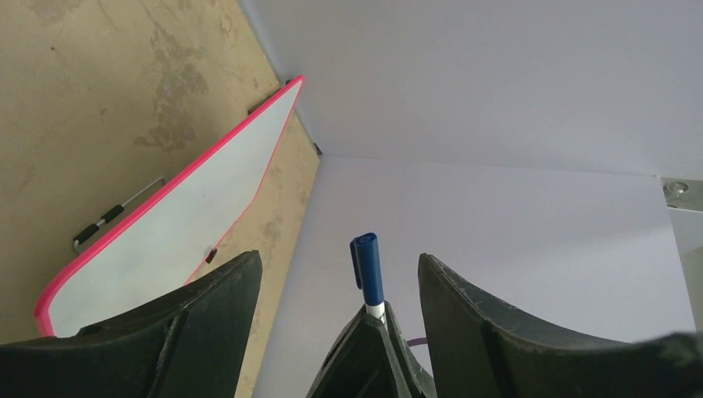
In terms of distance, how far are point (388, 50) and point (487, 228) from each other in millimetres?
505

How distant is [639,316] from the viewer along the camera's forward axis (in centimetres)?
75.9

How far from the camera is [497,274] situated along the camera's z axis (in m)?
0.863

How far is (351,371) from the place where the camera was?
21.1 cm

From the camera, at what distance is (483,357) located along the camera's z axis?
0.074 meters

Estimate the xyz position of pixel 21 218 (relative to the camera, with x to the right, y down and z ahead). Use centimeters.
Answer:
(-33.6, 1.6, 35.3)

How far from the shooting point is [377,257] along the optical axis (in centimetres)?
17.7

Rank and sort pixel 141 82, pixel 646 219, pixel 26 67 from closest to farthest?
1. pixel 26 67
2. pixel 141 82
3. pixel 646 219

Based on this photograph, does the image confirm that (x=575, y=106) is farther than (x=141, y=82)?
Yes

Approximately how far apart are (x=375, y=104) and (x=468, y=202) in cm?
36.3

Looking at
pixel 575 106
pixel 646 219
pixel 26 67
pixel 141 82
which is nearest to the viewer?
pixel 26 67

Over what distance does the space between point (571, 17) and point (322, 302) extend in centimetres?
79.1

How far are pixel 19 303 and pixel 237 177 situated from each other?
258 mm

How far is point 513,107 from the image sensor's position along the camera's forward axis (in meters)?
0.775

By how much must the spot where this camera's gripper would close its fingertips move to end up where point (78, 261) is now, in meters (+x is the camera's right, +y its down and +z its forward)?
(-0.172, 0.014, 0.079)

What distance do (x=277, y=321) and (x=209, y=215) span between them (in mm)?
550

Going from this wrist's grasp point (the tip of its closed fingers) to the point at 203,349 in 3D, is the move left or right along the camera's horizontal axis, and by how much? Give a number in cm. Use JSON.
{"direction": "left", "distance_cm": 3.2}

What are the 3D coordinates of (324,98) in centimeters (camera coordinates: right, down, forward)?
(-8.1, -25.6, 87.9)

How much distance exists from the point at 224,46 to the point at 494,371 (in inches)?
26.70

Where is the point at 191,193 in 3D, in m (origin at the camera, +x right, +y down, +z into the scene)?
(-0.163, -0.008, 0.350)

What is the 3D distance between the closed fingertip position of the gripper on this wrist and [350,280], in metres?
0.806

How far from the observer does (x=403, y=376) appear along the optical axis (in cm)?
20.6

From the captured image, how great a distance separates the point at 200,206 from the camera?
39.8cm

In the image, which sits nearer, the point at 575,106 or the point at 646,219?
the point at 575,106

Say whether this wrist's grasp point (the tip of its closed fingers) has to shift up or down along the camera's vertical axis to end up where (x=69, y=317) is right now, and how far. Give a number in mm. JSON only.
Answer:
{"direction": "down", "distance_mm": 58}

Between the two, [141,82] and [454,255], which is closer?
[141,82]

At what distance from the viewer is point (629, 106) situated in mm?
704
